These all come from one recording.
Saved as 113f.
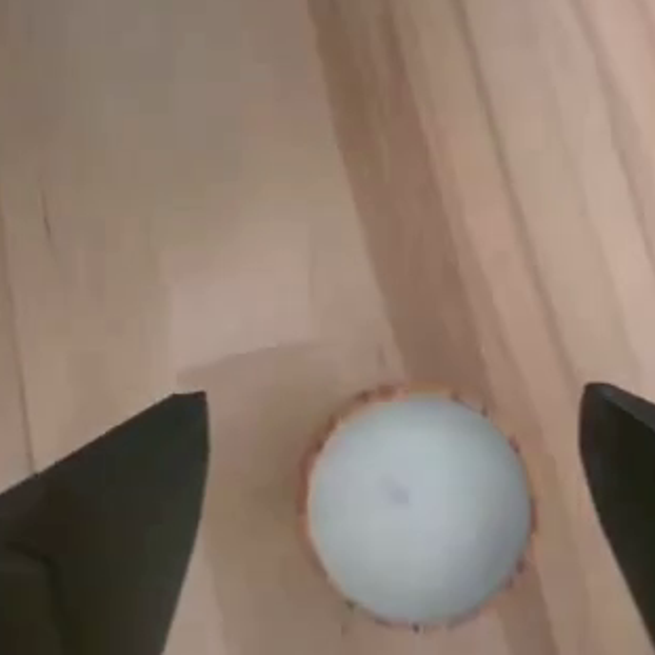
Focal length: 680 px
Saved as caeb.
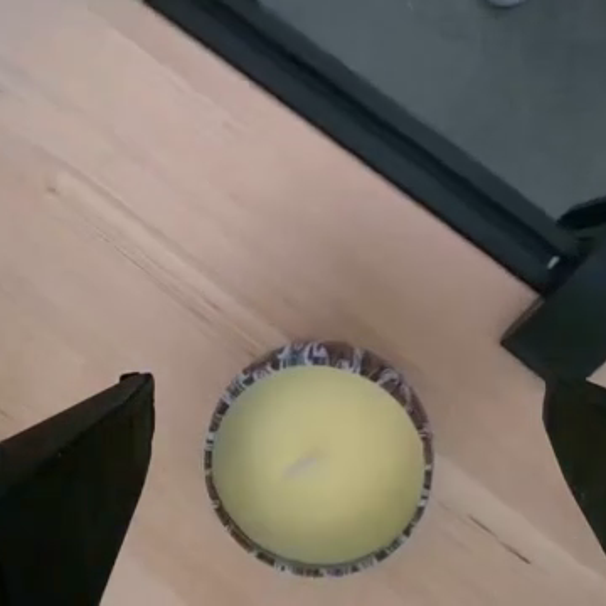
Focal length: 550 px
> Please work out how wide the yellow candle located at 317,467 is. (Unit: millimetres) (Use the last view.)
About 60 millimeters
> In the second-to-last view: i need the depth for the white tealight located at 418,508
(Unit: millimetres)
About 169 millimeters
